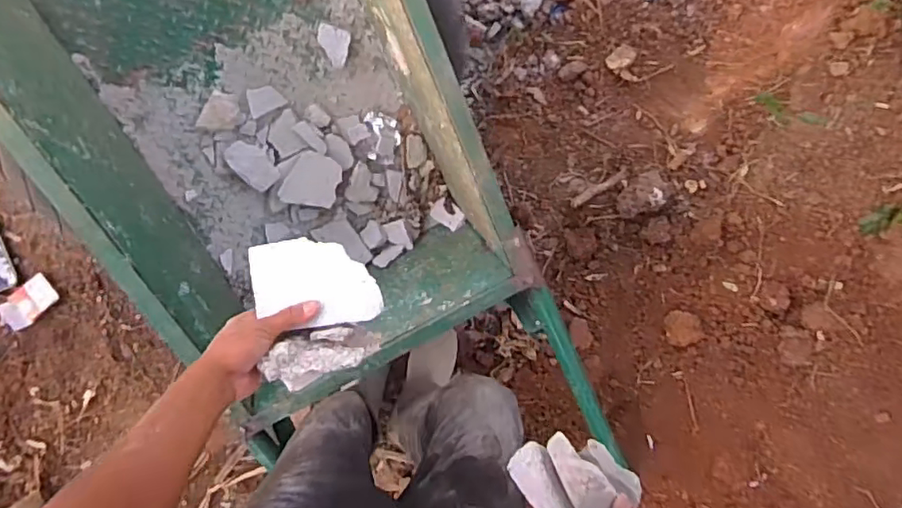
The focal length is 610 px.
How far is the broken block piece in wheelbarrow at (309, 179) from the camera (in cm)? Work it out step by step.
Opposite edges: (318, 153), (301, 205)
True span: about 10.5 cm
Span in the image = sqrt((318 - 301)^2 + (205 - 153)^2) = 55 px
Depth = focal length * true span / span in the image = 610 * 10.5 / 55 = 116.5 cm
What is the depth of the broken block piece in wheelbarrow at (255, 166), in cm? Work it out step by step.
Opposite edges: (232, 142), (273, 183)
True span: about 10.8 cm
Span in the image = sqrt((273 - 232)^2 + (183 - 142)^2) = 58 px
Depth = focal length * true span / span in the image = 610 * 10.8 / 58 = 113.6 cm
